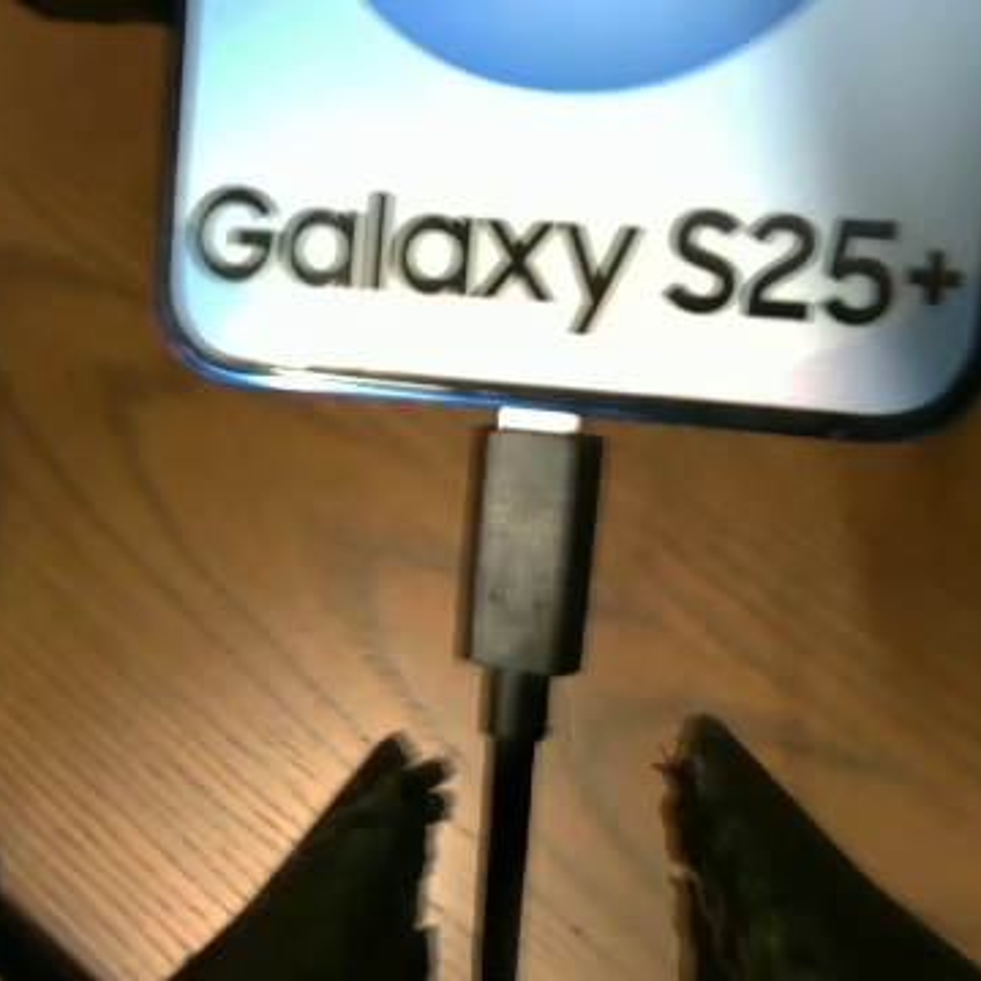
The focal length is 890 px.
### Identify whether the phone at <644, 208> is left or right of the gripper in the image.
Right

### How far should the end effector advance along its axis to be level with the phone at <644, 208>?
Approximately 5 millimeters

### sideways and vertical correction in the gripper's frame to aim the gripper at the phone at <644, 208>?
10 millimeters right, then 62 millimeters up

